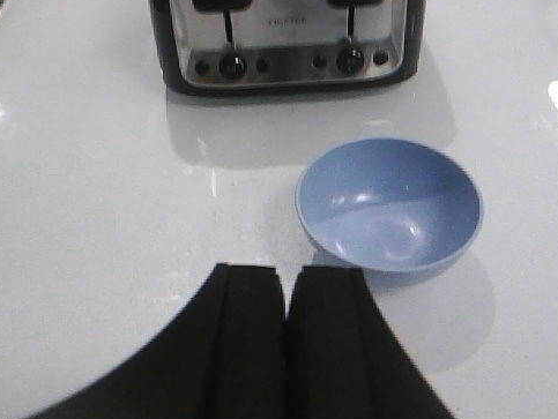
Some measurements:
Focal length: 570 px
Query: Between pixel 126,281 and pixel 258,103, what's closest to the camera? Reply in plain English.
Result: Pixel 126,281 is the nearer one.
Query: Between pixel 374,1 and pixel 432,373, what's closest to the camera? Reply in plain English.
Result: Pixel 432,373 is the nearer one.
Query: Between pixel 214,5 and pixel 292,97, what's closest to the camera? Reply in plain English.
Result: Pixel 214,5 is the nearer one.
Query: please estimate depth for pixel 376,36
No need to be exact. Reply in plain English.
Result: The depth is 21 inches.
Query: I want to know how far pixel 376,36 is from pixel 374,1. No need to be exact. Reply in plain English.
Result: They're about 2 inches apart.
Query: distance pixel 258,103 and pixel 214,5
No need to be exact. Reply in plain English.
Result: Somewhere around 5 inches.
